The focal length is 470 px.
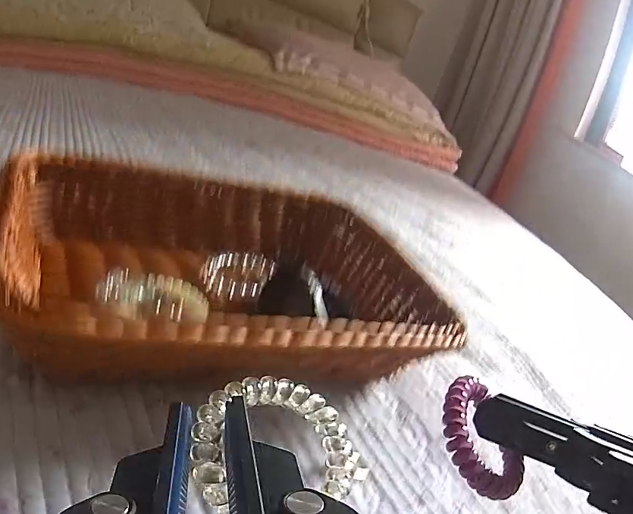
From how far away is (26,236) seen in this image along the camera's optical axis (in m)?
0.238

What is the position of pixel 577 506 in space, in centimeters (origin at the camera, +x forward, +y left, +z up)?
(28.5, -21.7, -18.1)

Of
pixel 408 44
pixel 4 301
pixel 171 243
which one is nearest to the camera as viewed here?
pixel 4 301

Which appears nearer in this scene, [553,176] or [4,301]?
[4,301]

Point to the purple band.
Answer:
(464, 436)

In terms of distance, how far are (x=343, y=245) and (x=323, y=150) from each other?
65.3 cm

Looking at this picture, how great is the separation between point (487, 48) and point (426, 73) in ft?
1.210

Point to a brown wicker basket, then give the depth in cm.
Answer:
(73, 330), 15.5 cm

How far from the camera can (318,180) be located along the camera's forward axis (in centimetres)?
75.0

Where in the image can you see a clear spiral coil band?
(289,405)

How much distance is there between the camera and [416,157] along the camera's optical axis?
153.7 centimetres

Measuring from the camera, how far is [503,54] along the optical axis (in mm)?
2017

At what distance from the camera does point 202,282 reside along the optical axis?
0.300m

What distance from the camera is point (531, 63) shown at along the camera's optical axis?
6.202ft

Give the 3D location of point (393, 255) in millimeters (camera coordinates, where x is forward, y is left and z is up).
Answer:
(366, -61, 2)

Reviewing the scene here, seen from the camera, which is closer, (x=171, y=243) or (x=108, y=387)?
(x=108, y=387)

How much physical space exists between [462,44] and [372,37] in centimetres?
67.4

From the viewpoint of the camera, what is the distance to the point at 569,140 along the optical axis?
6.036 ft

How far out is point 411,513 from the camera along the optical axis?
224 mm
